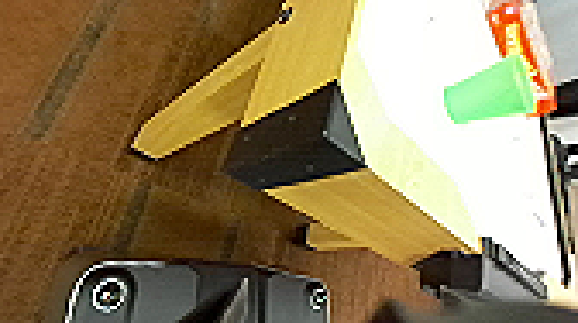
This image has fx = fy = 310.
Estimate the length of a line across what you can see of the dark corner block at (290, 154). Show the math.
Actual span ≈ 6.3 cm
Opposite edges: (276, 114), (299, 179)
Span in the image = sqrt((299 - 276)^2 + (179 - 114)^2) = 69 px
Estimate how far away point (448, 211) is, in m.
0.342
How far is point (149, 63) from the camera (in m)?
0.976
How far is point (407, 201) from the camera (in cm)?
28.8
